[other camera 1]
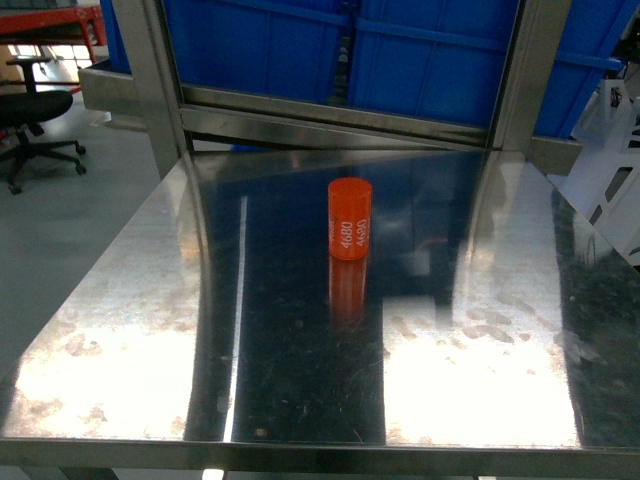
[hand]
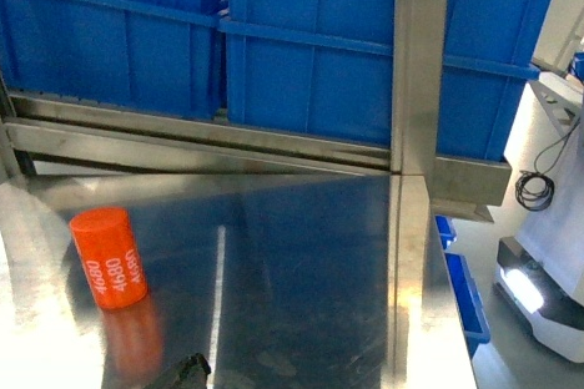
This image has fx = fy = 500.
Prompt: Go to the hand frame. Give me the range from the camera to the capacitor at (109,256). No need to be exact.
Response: Approx. 433 millimetres.

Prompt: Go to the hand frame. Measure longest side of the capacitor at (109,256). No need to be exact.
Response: Approx. 94 millimetres.

